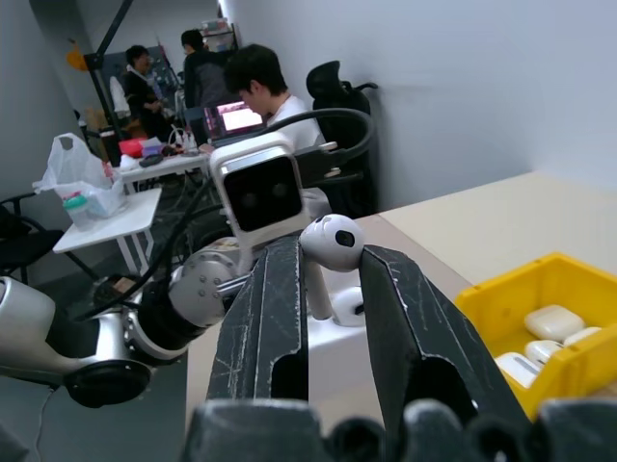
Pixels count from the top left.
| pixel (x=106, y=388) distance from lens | 30.3 centimeters |
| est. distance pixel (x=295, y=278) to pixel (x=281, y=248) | 1.5 centimeters |
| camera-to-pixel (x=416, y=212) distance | 75.1 centimeters |
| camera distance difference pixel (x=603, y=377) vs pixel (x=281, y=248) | 22.3 centimeters |
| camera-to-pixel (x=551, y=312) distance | 39.3 centimeters |
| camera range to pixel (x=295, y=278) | 7.5 centimeters |
